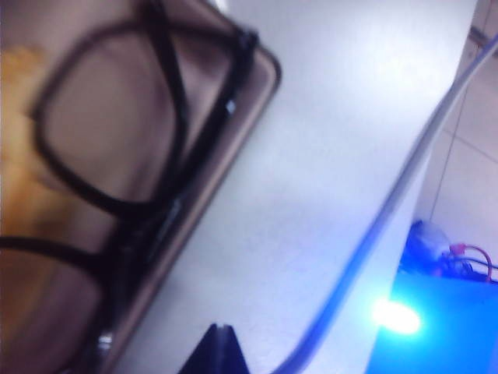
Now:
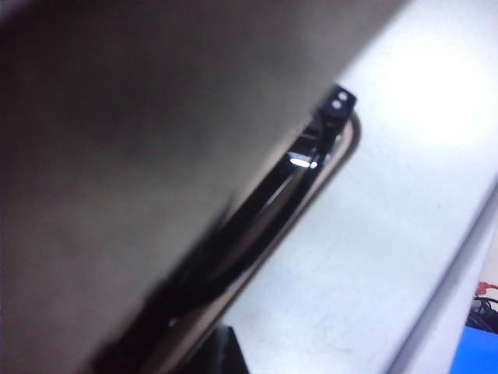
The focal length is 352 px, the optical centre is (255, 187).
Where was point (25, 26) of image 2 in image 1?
out of view
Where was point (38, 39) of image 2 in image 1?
out of view
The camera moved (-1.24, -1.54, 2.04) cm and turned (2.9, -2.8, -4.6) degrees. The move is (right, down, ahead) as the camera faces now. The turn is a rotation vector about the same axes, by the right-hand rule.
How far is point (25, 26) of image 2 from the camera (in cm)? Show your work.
Match in image 1: out of view, so can't triangulate
Estimated depth: about 9.5 cm
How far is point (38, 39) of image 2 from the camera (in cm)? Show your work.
Match in image 1: out of view, so can't triangulate
Estimated depth: about 9.7 cm
